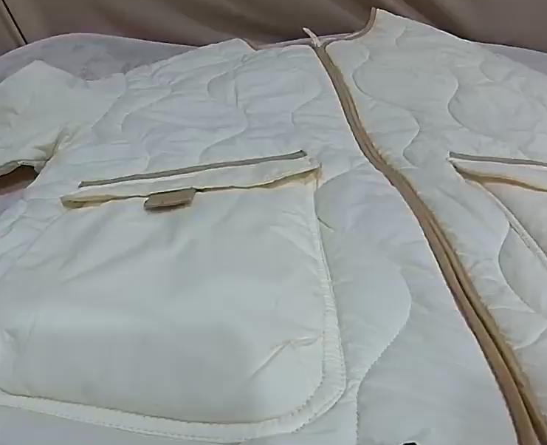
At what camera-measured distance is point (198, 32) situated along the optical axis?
1.964 ft

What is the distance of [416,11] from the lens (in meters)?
0.575

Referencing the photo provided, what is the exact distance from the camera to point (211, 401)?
0.131 m

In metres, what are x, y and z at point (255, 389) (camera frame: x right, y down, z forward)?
(-0.005, 0.051, 0.134)

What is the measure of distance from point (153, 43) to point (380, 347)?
58.1cm

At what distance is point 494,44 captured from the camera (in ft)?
1.941

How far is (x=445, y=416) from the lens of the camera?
0.418ft

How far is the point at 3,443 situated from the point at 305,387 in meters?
0.104

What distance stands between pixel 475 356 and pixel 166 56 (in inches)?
22.48

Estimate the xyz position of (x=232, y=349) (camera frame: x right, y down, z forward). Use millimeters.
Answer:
(-13, 41, 142)

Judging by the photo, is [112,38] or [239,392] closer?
[239,392]

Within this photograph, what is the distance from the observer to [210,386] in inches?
5.28

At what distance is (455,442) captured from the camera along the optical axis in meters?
0.120

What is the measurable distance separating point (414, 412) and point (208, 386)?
0.066 m

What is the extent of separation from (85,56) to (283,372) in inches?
22.62

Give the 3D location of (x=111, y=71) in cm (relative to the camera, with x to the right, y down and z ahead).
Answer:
(-20.3, -20.9, 55.7)

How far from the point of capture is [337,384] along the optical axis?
0.138m

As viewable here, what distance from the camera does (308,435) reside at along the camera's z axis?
0.123m

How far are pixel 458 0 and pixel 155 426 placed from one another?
651 millimetres

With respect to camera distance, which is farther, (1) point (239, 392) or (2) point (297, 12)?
(2) point (297, 12)

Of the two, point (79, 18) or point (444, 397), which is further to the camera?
point (79, 18)
